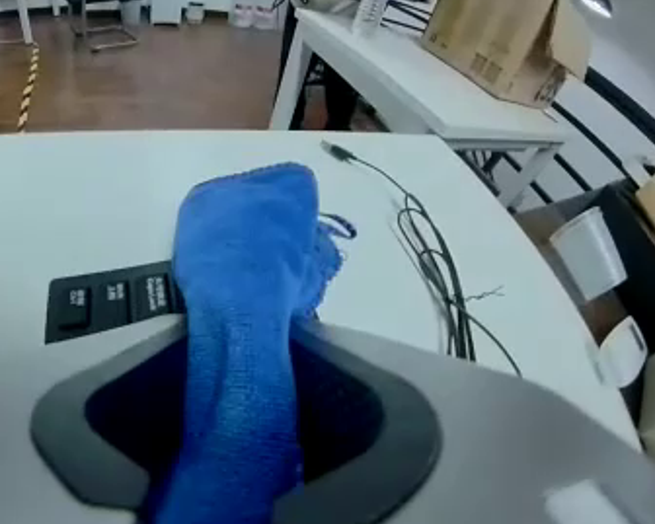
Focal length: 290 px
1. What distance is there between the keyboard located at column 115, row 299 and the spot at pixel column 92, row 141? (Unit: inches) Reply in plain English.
Close to 6.1 inches.
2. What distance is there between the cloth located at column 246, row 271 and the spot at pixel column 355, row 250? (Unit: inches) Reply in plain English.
Close to 5.1 inches.
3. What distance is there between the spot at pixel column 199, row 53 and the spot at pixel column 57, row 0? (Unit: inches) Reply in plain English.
Close to 71.9 inches.
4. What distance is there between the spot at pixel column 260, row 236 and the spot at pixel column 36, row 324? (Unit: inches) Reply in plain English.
Close to 5.0 inches.
